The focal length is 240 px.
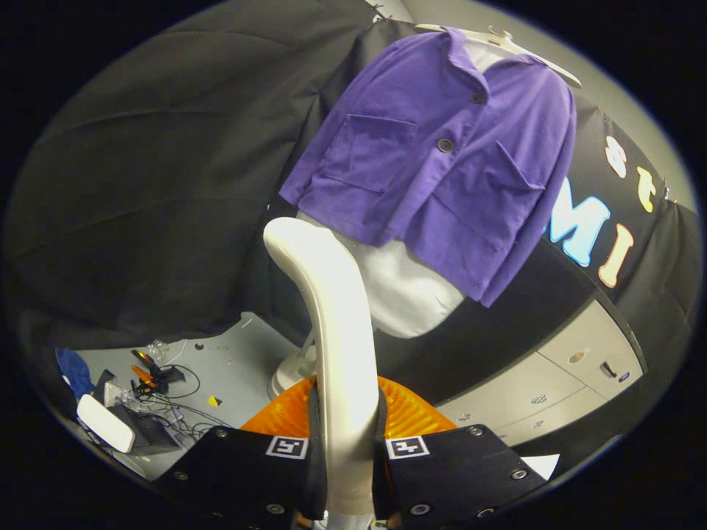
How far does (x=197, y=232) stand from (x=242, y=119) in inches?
18.28

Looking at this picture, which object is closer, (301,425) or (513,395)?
(301,425)

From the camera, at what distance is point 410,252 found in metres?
0.34

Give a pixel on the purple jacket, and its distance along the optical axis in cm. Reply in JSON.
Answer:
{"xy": [437, 169], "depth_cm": 27.0}

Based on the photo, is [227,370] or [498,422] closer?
[498,422]

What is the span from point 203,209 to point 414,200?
69.9 cm

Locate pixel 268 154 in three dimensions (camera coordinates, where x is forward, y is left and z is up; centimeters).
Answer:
(70.0, 28.3, 43.0)

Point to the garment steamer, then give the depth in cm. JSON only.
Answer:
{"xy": [329, 339], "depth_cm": 11.1}

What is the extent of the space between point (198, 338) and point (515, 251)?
125.2 centimetres

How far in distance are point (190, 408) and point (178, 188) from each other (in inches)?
38.14

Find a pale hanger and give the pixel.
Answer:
[509, 44]

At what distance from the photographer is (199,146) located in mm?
531

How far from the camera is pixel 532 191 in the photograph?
238mm

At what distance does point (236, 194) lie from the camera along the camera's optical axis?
71.8cm

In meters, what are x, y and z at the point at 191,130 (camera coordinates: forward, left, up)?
(0.474, 0.470, 0.462)

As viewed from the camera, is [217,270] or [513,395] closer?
[513,395]

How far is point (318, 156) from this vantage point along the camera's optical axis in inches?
15.05

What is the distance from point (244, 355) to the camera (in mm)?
989

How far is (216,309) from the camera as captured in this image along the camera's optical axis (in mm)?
941

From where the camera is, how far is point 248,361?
970 millimetres

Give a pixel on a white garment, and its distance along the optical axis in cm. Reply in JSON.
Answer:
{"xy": [407, 294], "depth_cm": 35.0}
